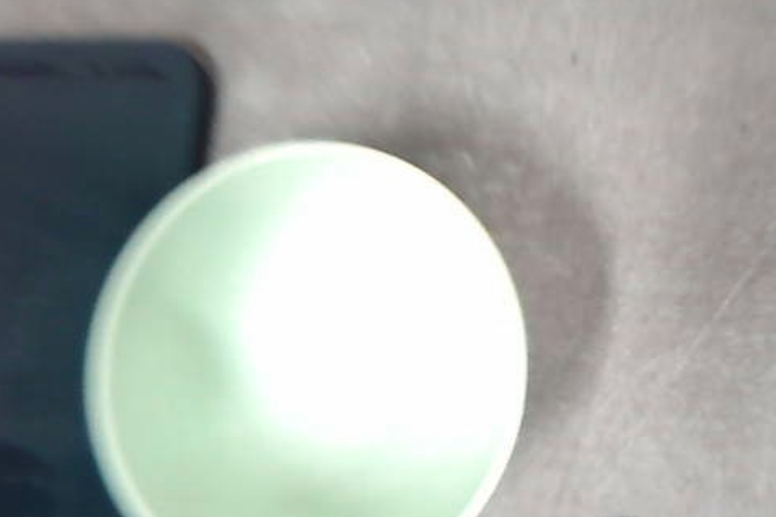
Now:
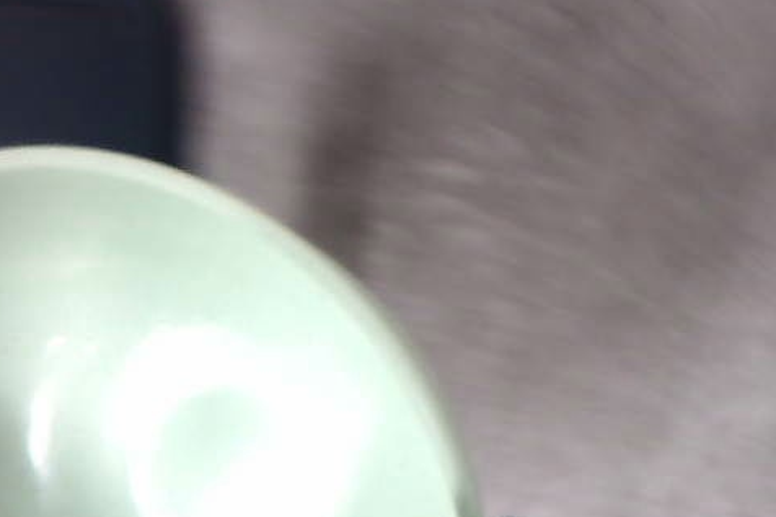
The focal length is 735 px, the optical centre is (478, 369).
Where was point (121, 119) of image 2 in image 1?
[124, 148]
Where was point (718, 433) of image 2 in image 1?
[635, 375]
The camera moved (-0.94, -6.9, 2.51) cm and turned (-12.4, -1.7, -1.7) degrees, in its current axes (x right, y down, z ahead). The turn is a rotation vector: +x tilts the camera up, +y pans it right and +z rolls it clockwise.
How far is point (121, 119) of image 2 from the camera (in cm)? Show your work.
Match in image 1: (124, 148)
Lens distortion: small
With the camera's turn undone = (124, 148) rotated by (12.4, 1.7, 1.7) degrees = (128, -47)
Parallax in y = -47 − 119 = -166 px
Pixels from centre = -47 − 369 = -416 px
Depth = (focal length × move down − pixels from centre × move ahead) / parallax = (735 × (-6.9) − (-416) × 2.51) / (-166) = (-5071.5 − (-1044.16)) / (-166) = -4027.34 / (-166) = 24.3 cm
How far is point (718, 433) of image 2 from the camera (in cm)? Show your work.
Match in image 1: (635, 375)
Lens distortion: small
With the camera's turn undone = (635, 375) rotated by (12.4, 1.7, 1.7) degrees = (664, 218)
Parallax in y = 218 − 433 = -215 px
Pixels from centre = 218 − 369 = -151 px
Depth = (focal length × move down − pixels from centre × move ahead) / parallax = (735 × (-6.9) − (-151) × 2.51) / (-215) = (-5071.5 − (-379.01)) / (-215) = -4692.49 / (-215) = 21.8 cm
